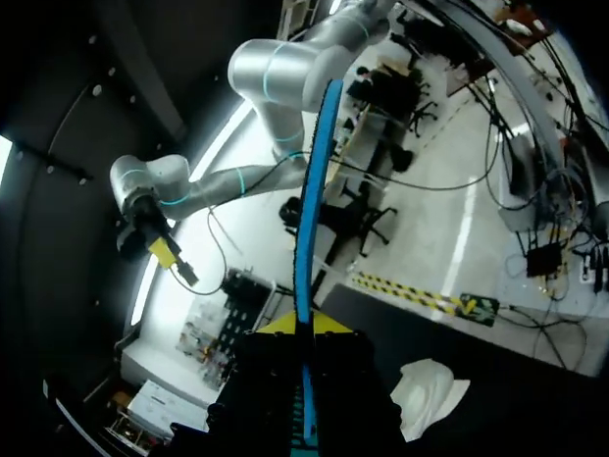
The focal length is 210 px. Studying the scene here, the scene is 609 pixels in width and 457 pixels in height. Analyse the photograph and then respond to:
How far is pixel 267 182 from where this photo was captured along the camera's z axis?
0.613 metres

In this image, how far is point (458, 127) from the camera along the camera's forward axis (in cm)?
154.6

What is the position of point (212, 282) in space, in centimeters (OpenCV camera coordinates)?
(-139.6, 81.6, 284.1)

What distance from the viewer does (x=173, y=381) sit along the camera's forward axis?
240.0 cm

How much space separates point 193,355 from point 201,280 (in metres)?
1.399

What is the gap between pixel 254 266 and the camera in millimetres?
2972

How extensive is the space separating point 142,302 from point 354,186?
386.2cm

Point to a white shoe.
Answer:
[430, 395]

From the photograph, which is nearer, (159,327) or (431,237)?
(431,237)

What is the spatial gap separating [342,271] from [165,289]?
111.64 inches

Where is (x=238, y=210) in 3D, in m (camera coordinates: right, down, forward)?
(-0.993, -0.277, 3.023)

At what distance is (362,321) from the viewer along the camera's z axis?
549 millimetres

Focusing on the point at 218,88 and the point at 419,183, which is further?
the point at 218,88

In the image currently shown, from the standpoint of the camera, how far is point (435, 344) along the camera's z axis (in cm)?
28.2

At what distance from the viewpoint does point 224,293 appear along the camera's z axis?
2.702 meters

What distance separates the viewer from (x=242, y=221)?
118.78 inches

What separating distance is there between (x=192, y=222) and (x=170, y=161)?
9.386ft
